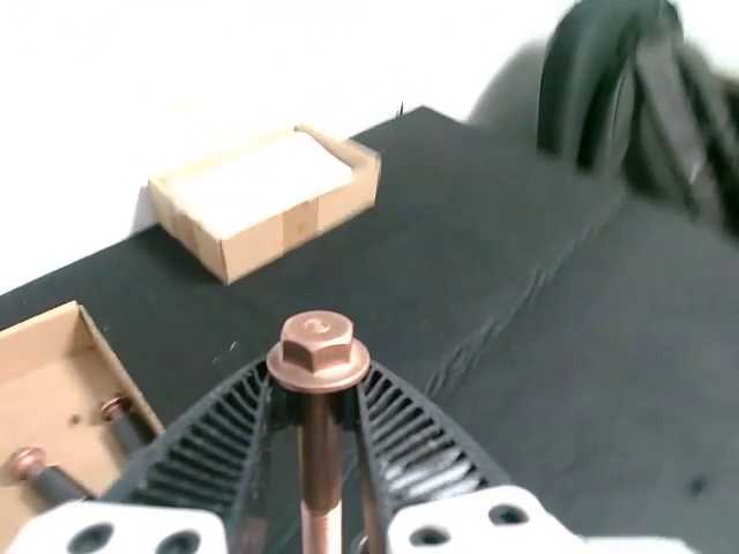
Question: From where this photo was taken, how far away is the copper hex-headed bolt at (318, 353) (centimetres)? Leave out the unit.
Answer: 11

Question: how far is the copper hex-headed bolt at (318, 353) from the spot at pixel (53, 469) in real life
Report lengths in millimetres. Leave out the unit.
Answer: 279

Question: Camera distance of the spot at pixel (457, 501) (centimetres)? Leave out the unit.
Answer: 8

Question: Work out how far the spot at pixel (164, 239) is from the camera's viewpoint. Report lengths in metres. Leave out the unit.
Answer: 0.47

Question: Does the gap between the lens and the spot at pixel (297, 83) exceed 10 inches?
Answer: yes

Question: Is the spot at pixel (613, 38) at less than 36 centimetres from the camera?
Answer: no

